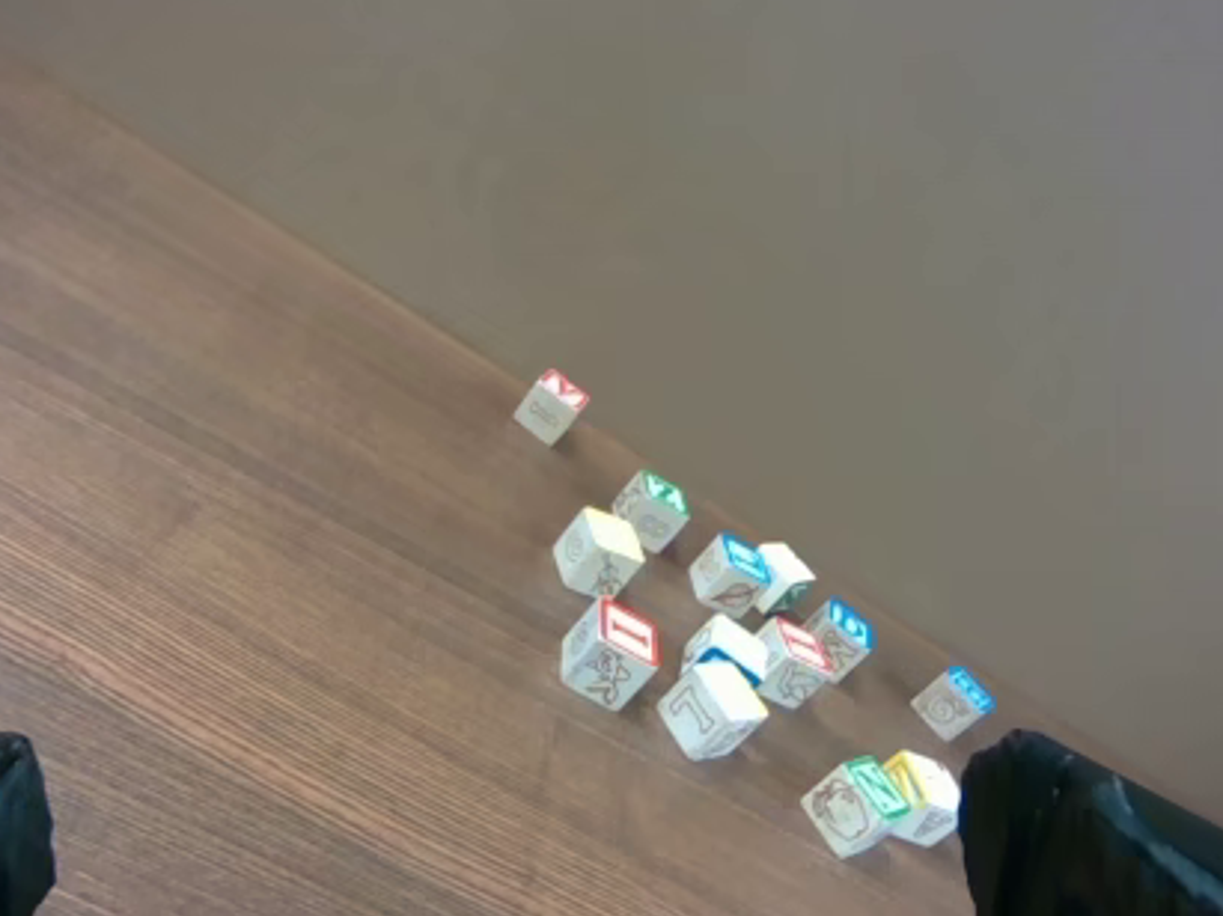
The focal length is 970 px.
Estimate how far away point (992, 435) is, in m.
0.618
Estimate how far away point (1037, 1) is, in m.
0.512
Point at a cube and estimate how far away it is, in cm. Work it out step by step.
Pixel: (611, 646)
Edge pixels: (579, 691), (641, 615)
Size in pixels = √((641 - 579)² + (691 - 615)²) = 98 px
Real size ≈ 4.2 cm
Depth = focal length × real size / size in pixels = 970 × 4.2 / 98 = 41.6 cm
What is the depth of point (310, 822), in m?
0.288
